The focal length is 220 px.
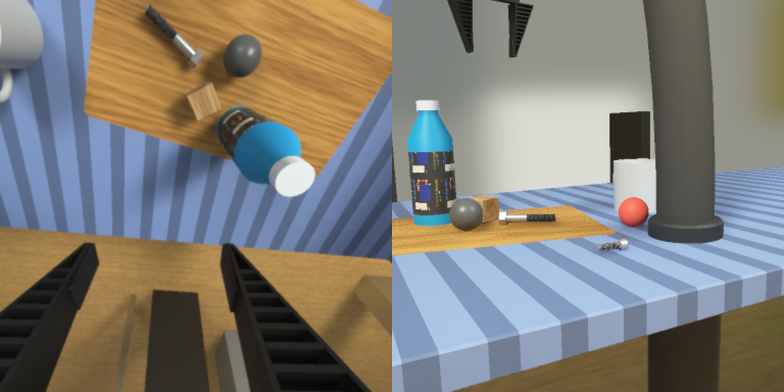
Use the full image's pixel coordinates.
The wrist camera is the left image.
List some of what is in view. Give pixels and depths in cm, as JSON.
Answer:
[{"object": "bolt", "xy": [175, 37], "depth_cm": 25.0}, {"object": "cube", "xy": [203, 101], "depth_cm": 27.2}, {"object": "ball", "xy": [242, 55], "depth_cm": 24.5}, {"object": "bottle", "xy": [264, 150], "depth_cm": 19.9}]

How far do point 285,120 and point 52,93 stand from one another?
1.067 feet

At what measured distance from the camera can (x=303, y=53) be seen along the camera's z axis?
29.0cm

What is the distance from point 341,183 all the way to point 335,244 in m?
0.143

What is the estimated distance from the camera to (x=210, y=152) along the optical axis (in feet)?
1.120

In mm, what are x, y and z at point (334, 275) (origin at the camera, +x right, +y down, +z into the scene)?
(895, 520, 1544)

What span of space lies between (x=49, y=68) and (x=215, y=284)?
148.1cm

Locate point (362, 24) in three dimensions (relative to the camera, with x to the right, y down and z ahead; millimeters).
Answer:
(194, -203, 282)

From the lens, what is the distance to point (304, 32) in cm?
27.8

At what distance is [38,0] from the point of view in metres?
0.228

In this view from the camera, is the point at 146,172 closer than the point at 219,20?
No

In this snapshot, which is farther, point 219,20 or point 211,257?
point 211,257

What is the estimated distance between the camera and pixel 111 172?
0.339 metres

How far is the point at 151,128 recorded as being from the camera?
1.025 feet

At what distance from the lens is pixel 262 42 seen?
278mm

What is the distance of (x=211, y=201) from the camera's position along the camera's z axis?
387mm

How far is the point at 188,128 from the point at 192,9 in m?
0.133

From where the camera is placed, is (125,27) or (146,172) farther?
(146,172)
